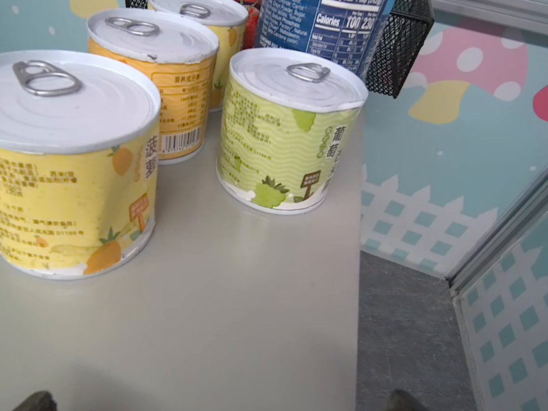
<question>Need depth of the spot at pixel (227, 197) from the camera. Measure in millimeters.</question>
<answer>199 millimeters</answer>
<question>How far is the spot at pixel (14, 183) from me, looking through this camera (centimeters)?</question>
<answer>10.3 centimeters</answer>
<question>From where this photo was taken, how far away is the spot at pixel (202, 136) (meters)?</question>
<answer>0.223 meters</answer>
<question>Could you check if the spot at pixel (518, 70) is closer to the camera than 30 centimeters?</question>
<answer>No</answer>
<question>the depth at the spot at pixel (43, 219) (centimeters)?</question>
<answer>11.4 centimeters</answer>
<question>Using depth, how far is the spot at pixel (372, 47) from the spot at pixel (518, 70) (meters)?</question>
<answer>0.448 meters</answer>
